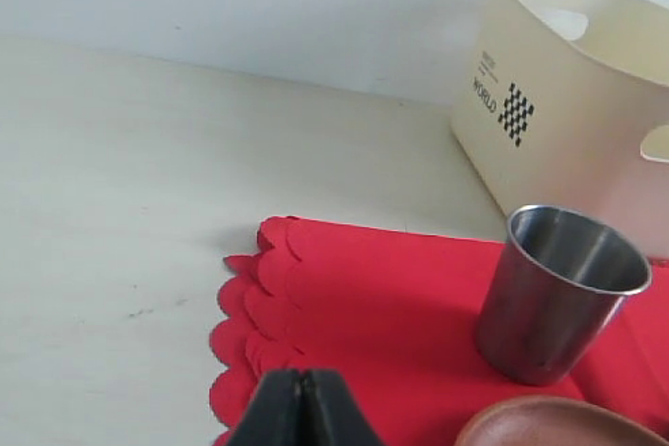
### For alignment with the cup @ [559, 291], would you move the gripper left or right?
right

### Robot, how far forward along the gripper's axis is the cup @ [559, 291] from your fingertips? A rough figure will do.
0.20 metres

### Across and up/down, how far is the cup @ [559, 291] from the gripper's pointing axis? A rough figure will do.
right 0.13 metres, then down 0.07 metres

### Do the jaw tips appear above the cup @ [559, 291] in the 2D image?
no

